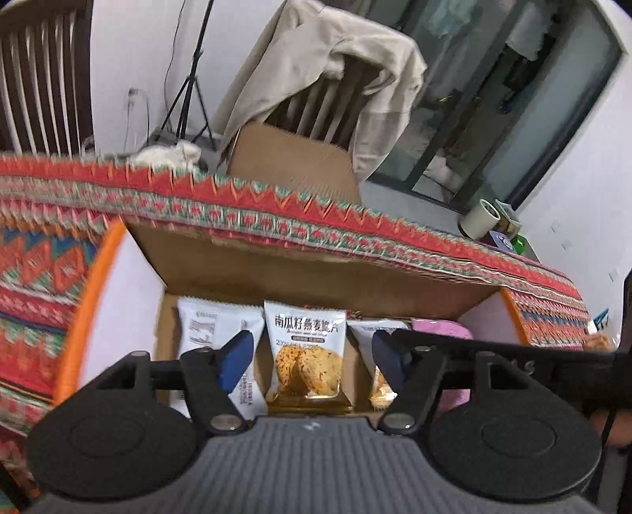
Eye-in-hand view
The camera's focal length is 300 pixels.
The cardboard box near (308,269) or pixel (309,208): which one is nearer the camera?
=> The cardboard box near (308,269)
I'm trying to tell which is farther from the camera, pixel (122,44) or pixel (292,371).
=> Pixel (122,44)
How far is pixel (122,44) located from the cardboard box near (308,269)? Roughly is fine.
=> 105 centimetres
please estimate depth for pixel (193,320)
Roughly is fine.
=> 18 centimetres
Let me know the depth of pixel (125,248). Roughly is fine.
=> 14 centimetres
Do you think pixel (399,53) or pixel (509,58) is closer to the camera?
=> Pixel (399,53)
